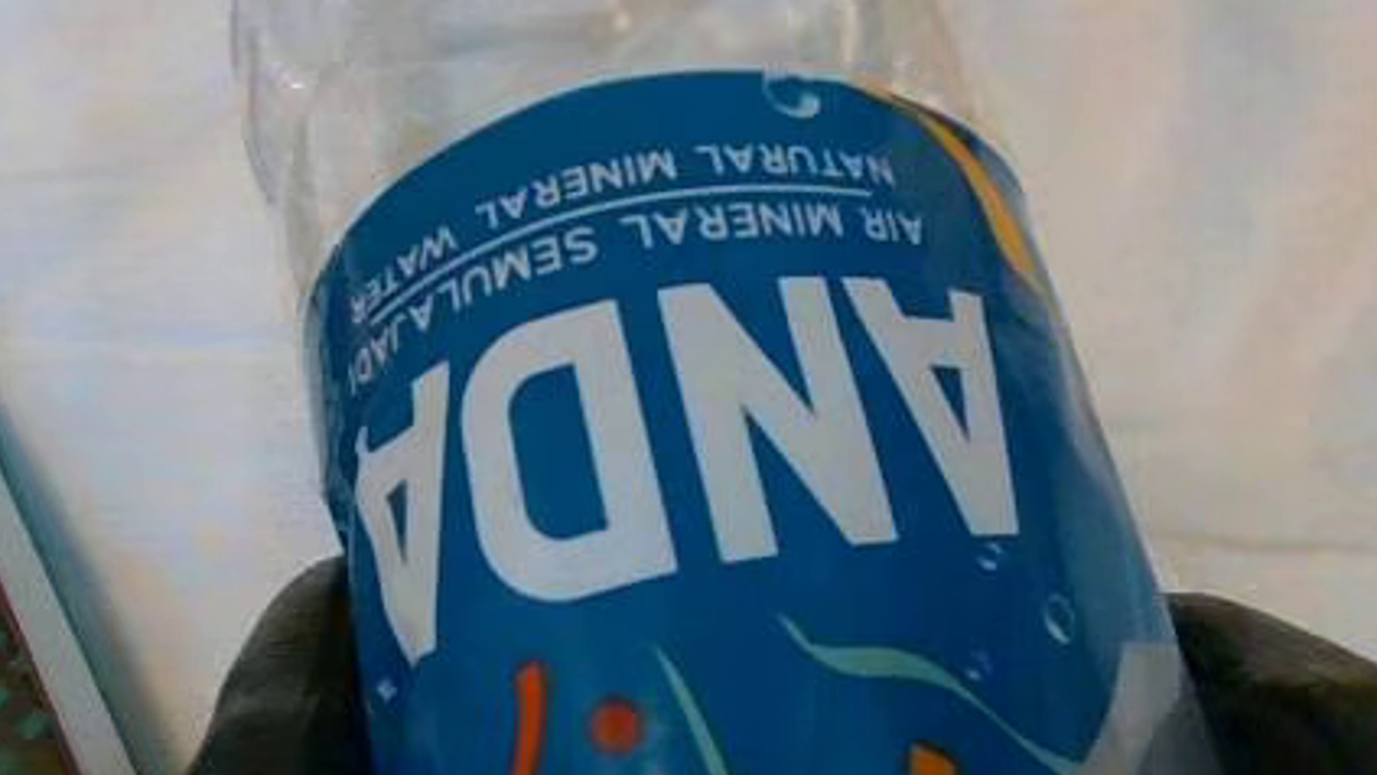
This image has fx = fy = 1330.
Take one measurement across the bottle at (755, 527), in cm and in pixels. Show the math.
True size ~ 4.9 cm
Opposite edges: (353, 572), (1117, 488)
Size in pixels = sqrt((1117 - 353)**2 + (572 - 488)**2) = 769 px
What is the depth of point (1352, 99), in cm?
14.8
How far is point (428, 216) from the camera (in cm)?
8.5
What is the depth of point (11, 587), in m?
0.13
